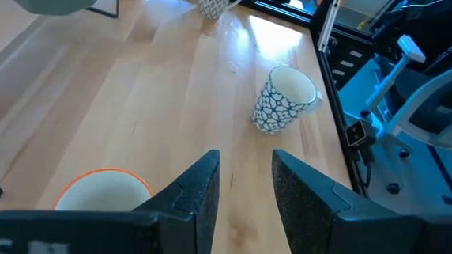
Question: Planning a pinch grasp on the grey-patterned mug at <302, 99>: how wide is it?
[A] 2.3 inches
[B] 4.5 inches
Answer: B

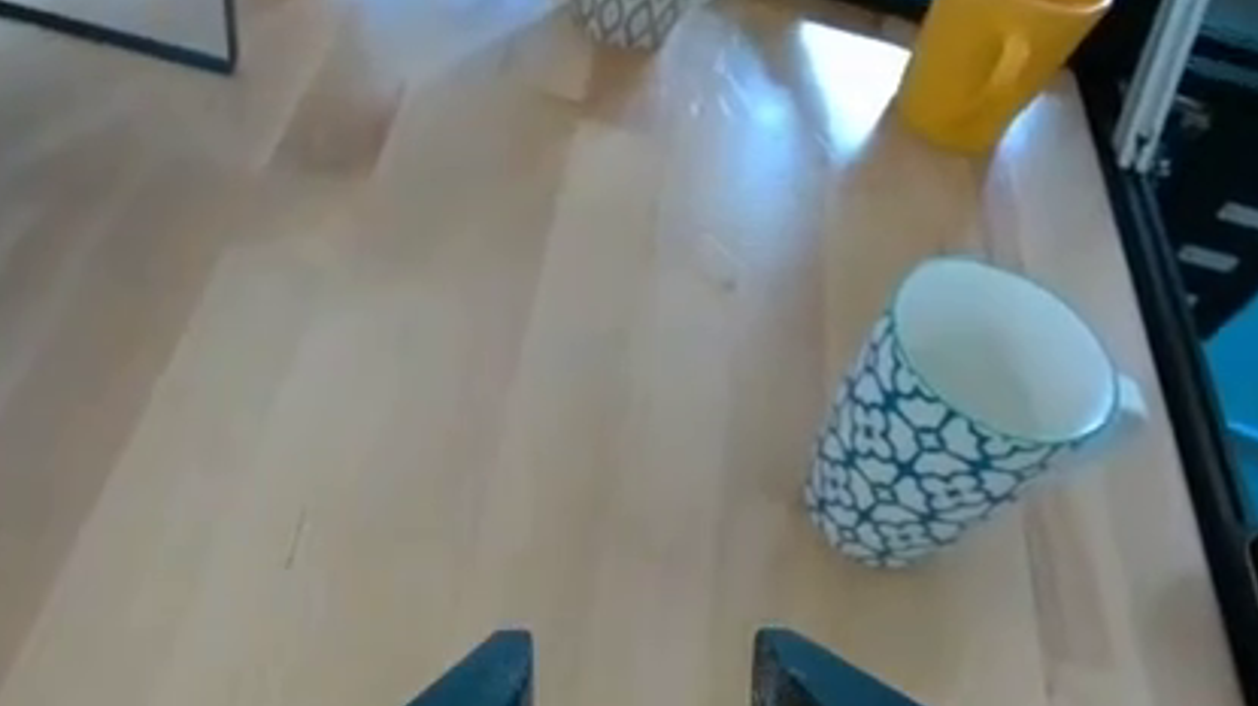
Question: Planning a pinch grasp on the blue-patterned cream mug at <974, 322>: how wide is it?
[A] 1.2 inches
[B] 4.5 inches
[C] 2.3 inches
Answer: B

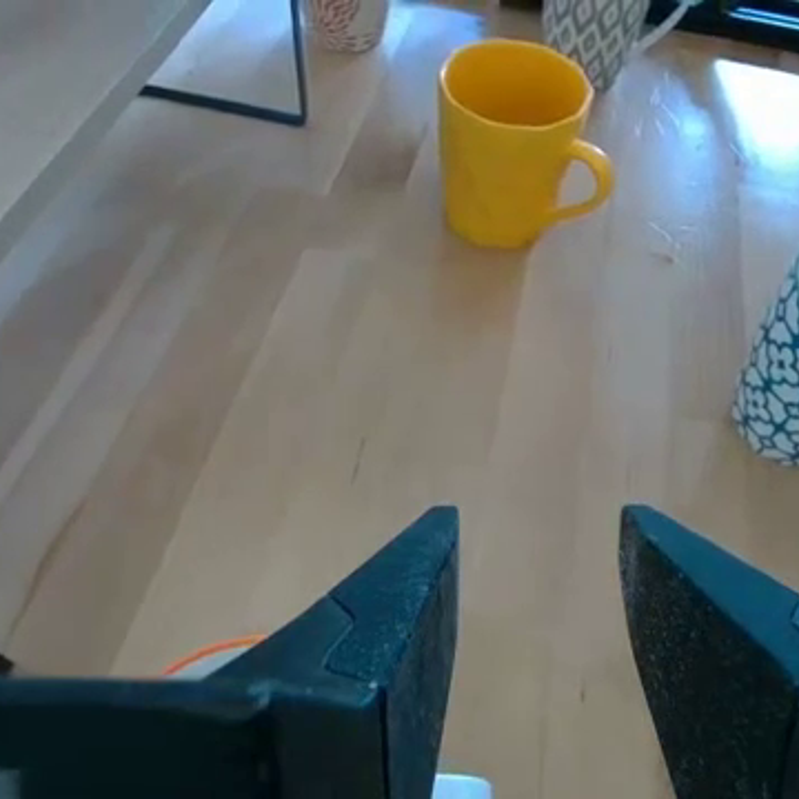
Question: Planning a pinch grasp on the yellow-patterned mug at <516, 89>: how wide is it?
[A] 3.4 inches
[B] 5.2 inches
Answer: A

